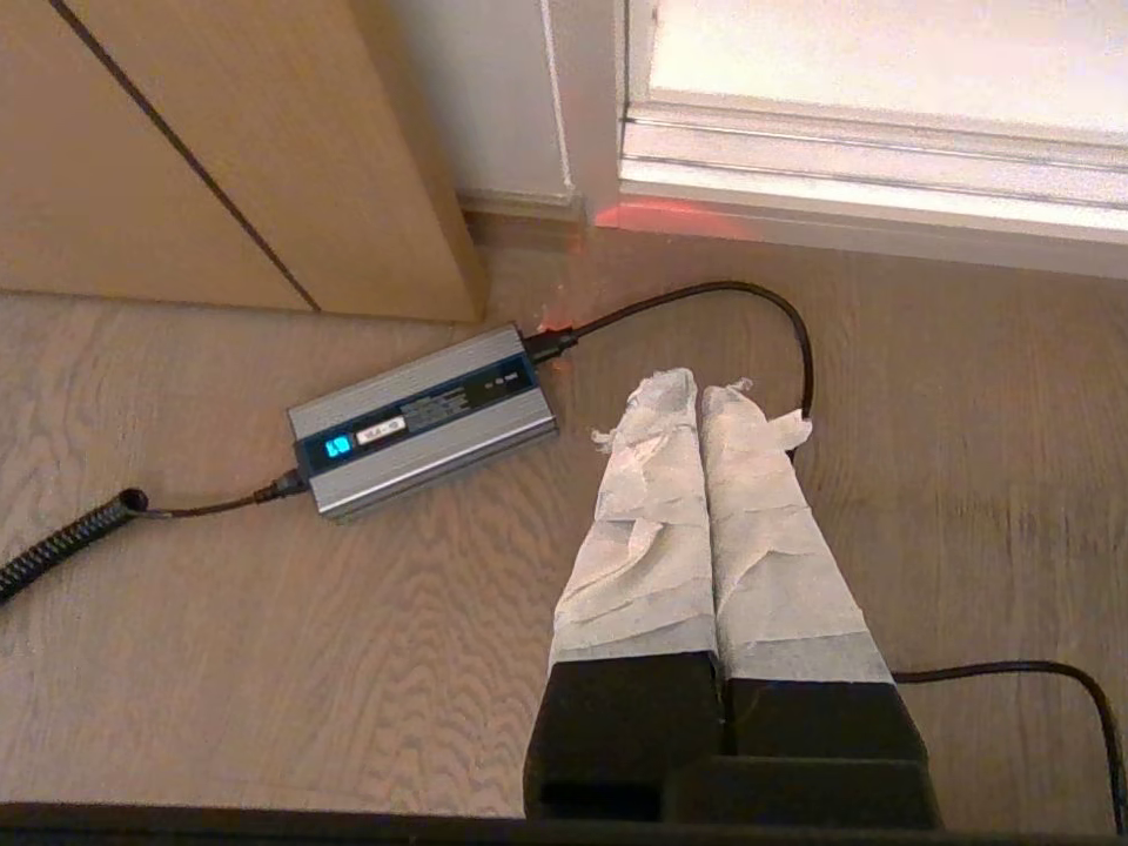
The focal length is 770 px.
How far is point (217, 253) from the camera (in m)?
0.672
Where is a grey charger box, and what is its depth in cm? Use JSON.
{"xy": [398, 430], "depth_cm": 70.4}
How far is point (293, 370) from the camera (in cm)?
78.0
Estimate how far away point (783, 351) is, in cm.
78.8
